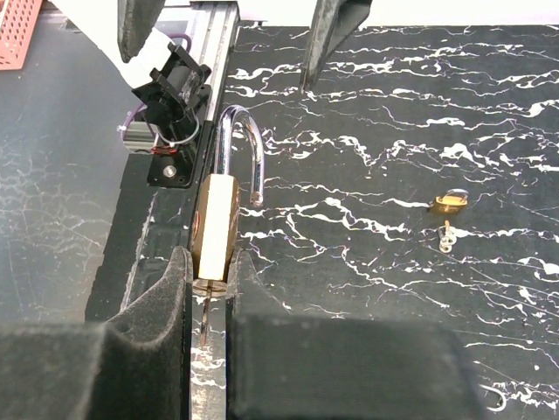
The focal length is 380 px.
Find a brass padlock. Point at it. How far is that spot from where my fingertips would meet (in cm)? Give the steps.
Where the fingertips would meet: at (215, 258), depth ≈ 14.9 cm
Brass padlock: at (449, 203), depth ≈ 47.2 cm
Forward = object depth - fingertip depth = 47.2 - 14.9 = 32.3 cm
Right of the fingertips ≈ 27.6 cm
Down from the fingertips ≈ -3.1 cm
Distance = sqrt(forward^2 + right^2 + down^2) = sqrt(32.3^2 + 27.6^2 + (-3.1)^2) = 42.6 cm
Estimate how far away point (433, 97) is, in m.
0.579
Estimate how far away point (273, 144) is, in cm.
58.0
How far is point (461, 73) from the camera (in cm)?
59.2
